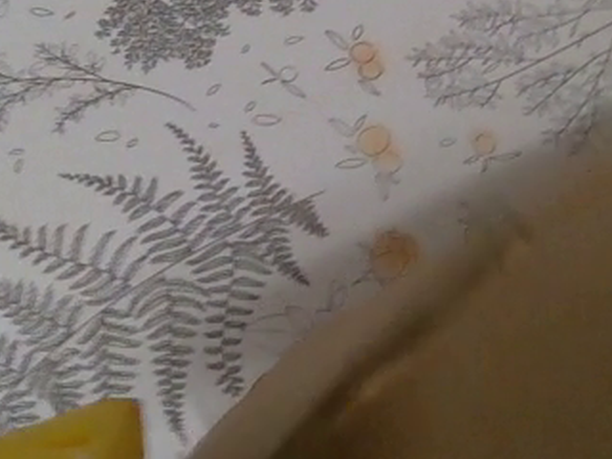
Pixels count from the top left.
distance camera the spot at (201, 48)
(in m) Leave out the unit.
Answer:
0.284
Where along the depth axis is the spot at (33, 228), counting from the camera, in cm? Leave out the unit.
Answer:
25.8
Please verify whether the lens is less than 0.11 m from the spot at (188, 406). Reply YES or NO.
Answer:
NO
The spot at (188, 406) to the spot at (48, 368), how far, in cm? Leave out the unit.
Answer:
4.9
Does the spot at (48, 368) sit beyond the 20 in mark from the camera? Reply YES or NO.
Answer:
NO
